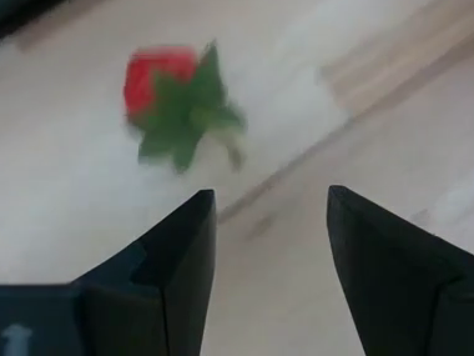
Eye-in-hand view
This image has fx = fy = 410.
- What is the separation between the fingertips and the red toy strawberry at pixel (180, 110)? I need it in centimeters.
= 5.4
